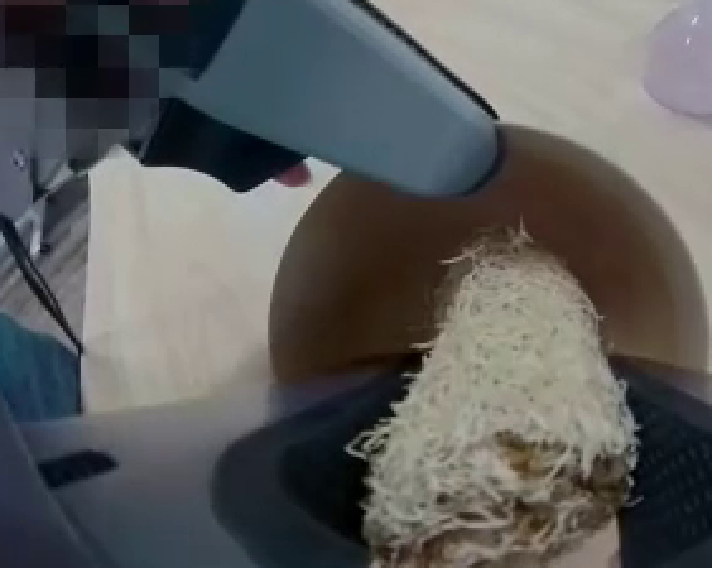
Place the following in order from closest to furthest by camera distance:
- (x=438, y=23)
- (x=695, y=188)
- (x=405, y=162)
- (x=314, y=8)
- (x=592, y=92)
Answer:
1. (x=314, y=8)
2. (x=405, y=162)
3. (x=695, y=188)
4. (x=592, y=92)
5. (x=438, y=23)

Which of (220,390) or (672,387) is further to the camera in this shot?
(220,390)

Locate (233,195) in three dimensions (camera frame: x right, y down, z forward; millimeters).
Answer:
(-99, -66, 315)

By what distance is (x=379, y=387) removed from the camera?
0.092 metres

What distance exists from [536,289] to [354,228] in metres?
0.056

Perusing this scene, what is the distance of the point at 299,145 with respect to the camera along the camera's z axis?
0.258 ft

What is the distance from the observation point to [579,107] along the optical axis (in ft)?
0.719

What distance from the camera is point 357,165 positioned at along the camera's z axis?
0.082 meters

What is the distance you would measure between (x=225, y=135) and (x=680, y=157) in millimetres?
249

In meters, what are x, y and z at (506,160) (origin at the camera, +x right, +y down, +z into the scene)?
(0.037, -0.031, 0.088)

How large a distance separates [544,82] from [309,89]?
0.849 ft

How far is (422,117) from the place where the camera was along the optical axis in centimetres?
7.5

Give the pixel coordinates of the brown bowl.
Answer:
(362, 281)

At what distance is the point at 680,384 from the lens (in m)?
0.065

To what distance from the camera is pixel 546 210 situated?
9.7cm

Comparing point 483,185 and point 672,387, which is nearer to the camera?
point 672,387

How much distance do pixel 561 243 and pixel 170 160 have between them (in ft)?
0.452

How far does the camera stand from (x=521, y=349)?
8.4cm
